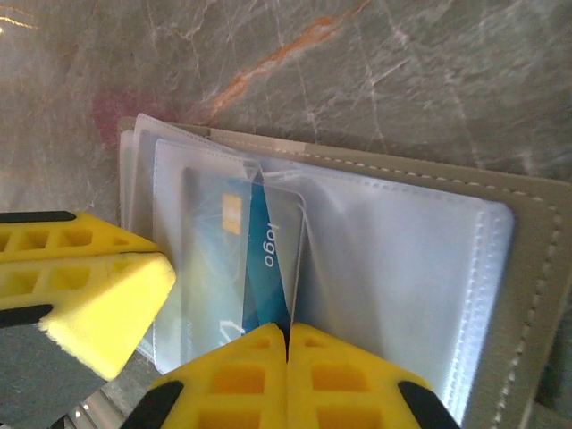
Camera-to-spot at pixel column 271, row 219 range?
(A) 93 millimetres
(B) 172 millimetres
-> A
What's the camera depth reading for the spot at pixel column 220, row 365?
(A) 21 millimetres
(B) 70 millimetres
(C) 39 millimetres
(D) 12 millimetres
-> B
how far is it the spot at pixel column 138, row 96 to the spot at pixel column 271, row 219
(A) 28 millimetres
(B) 53 millimetres
(C) 191 millimetres
(D) 100 millimetres
-> D
Depth-wise, how much farther is the spot at pixel column 138, row 96 than the spot at pixel column 182, row 140?
(A) 259 millimetres
(B) 61 millimetres
(C) 30 millimetres
(D) 126 millimetres
-> C
At what distance from the camera does the spot at pixel column 75, row 204 appear?
(A) 129 millimetres
(B) 219 millimetres
-> B
Depth reading at the spot at pixel column 307, row 294?
(A) 61 millimetres
(B) 90 millimetres
-> B
Camera-to-spot at pixel column 553, row 333 range?
(A) 62 millimetres
(B) 36 millimetres
(C) 21 millimetres
-> A
